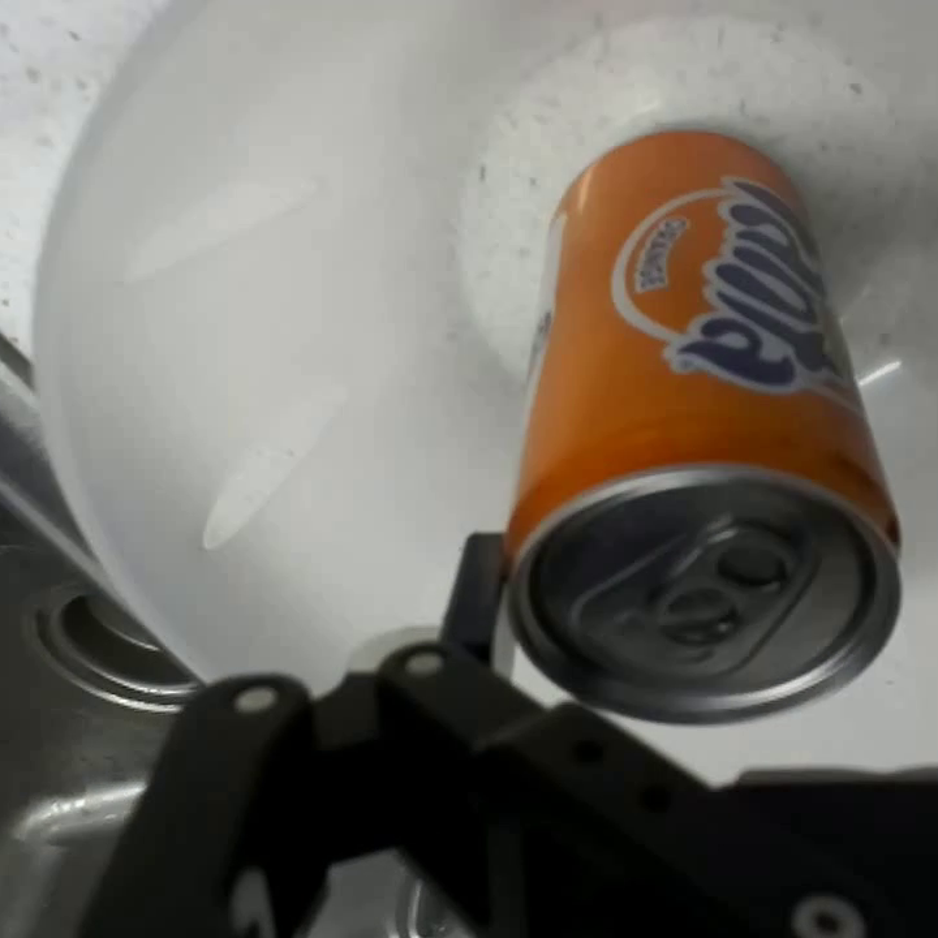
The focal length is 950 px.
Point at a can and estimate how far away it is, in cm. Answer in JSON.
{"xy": [701, 525], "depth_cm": 12.5}
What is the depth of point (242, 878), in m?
0.084
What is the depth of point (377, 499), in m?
0.223
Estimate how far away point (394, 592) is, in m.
0.220
